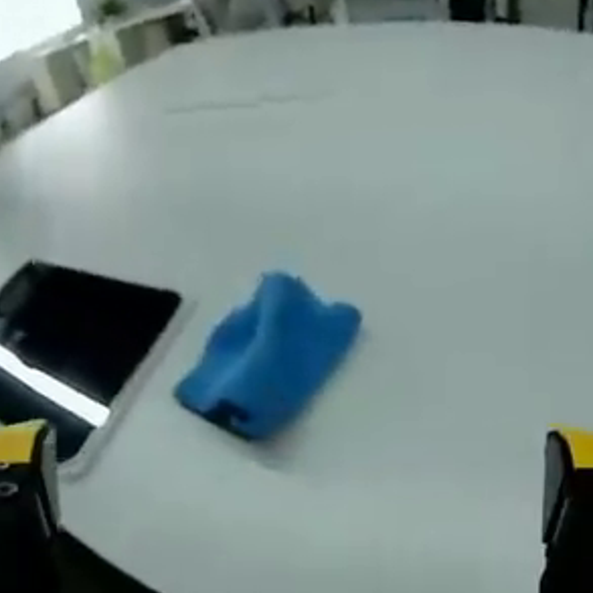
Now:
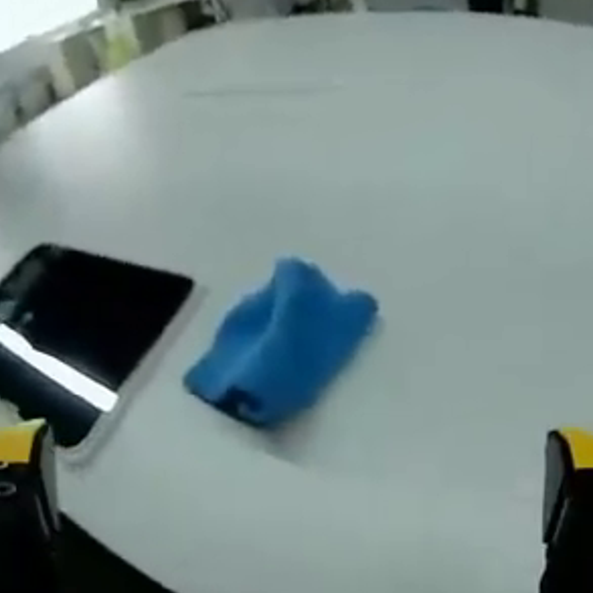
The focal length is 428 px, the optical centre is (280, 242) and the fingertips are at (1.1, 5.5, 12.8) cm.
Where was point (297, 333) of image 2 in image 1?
[283, 345]
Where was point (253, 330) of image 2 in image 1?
[240, 344]
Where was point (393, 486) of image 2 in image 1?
[384, 492]
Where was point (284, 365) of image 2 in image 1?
[272, 377]
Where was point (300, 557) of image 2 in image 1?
[294, 562]
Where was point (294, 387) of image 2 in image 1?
[283, 398]
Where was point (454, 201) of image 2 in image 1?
[437, 210]
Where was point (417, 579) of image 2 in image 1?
[414, 581]
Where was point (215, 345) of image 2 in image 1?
[204, 358]
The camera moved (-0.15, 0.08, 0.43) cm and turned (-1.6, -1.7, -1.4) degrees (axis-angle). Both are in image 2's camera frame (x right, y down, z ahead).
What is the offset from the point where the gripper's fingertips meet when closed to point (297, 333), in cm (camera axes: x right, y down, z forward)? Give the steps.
Match in image 1: (283, 345)
Lens distortion: small
Without the rotation = (283, 345) rotated by (1.6, 1.7, 1.4) degrees = (293, 333)
Parallax in x = 293 − 297 = -4 px, too small to triangulate
Depth by eye ≈ 22.5 cm
Right of the camera = (x − centre x) × depth / focal length = (297 − 280) × 22.5 / 428 = 0.9 cm
Down from the camera = (y − centre y) × depth / focal length = (333 − 242) × 22.5 / 428 = 4.8 cm
Offset = (right, down, depth) − fingertips = (0.9, 4.8, 22.5) − (1.1, 5.5, 12.8) = (-0.2, -0.7, 9.7) cm
If I closed now, would that point be between the fingertips? no
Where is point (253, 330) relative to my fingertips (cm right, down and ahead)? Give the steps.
Match in image 1: (240, 344)
Lens distortion: small
Without the rotation = (240, 344) rotated by (1.6, 1.7, 1.4) degrees = (251, 330)
Parallax in x = 251 − 253 = -2 px, too small to triangulate
Depth by eye ≈ 25.2 cm
Right of the camera = (x − centre x) × depth / focal length = (253 − 280) × 25.2 / 428 = -1.6 cm
Down from the camera = (y − centre y) × depth / focal length = (330 − 242) × 25.2 / 428 = 5.2 cm
Offset = (right, down, depth) − fingertips = (-1.6, 5.2, 25.2) − (1.1, 5.5, 12.8) = (-2.7, -0.3, 12.4) cm
If I closed now, would that point be between the fingertips? no
